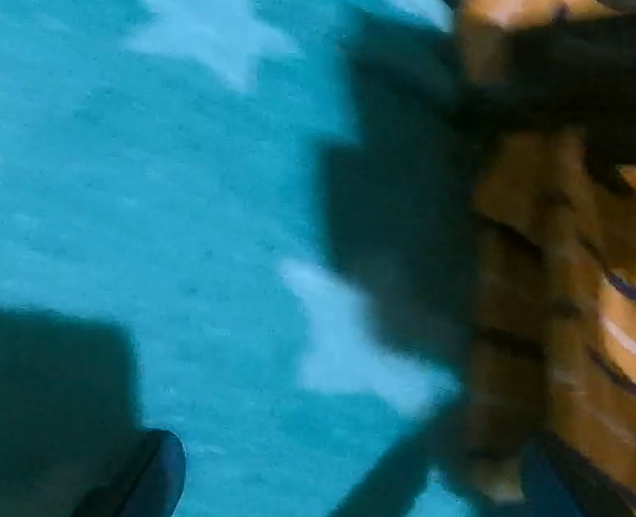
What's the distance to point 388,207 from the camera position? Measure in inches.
Around 6.5in

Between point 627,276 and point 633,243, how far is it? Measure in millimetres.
Around 14mm

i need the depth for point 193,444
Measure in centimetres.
Around 11.9cm

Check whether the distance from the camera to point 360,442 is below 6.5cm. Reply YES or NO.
NO

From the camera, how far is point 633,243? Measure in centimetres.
Around 17.7cm

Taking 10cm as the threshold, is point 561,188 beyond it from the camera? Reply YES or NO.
YES

